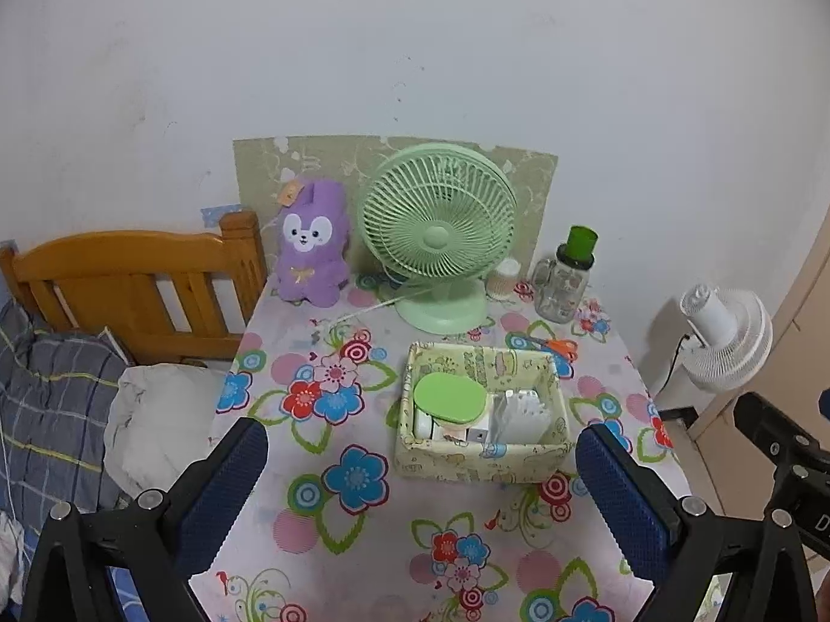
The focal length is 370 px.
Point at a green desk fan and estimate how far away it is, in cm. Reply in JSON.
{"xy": [436, 212], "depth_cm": 45.0}
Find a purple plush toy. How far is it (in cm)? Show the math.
Pixel: (312, 270)
Edges: (312, 303), (314, 181)
Apparent size = √((314 − 312)² + (303 − 181)²) = 122 px
Actual size ≈ 22.1 cm
Depth = focal length × actual size / apparent size = 370 × 22.1 / 122 = 67.0 cm
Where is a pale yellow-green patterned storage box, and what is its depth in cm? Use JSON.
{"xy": [456, 461], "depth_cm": 39.0}
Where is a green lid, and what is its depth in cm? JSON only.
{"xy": [581, 242], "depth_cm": 58.9}
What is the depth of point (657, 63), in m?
0.477
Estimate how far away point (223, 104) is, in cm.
51.0
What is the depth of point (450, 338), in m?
0.644
